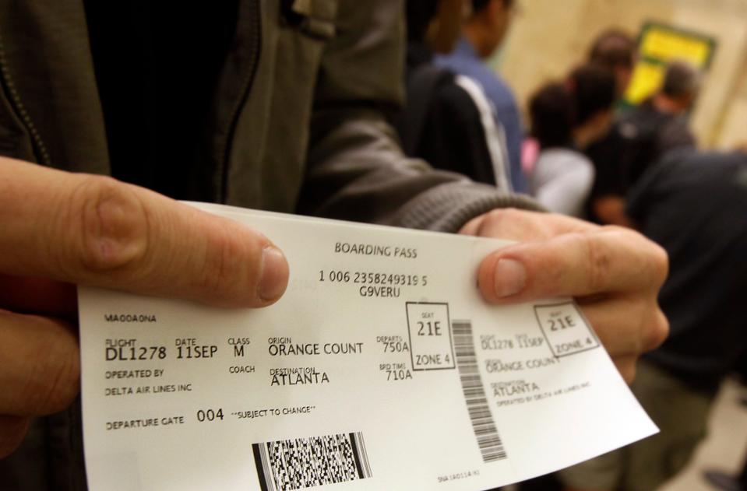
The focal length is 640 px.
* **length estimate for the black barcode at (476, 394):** 0.06 m
